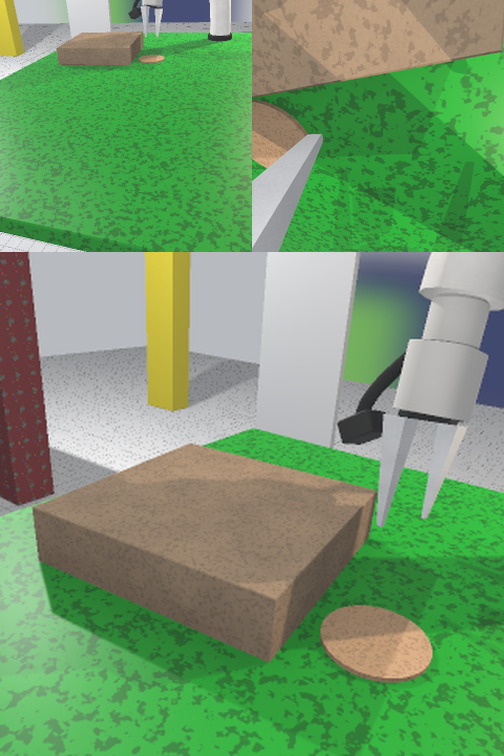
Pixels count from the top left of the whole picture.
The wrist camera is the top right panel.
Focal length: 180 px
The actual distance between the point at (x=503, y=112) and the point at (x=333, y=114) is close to 11.6 centimetres.
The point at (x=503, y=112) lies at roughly 11.0 centimetres from the camera.
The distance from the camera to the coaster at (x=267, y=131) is 16.3 centimetres.
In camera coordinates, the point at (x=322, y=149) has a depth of 16.6 centimetres.
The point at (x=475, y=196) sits 15.4 centimetres from the camera.
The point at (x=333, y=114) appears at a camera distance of 14.1 centimetres.
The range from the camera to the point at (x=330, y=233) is 26.0 centimetres.
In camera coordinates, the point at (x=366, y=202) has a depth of 19.7 centimetres.
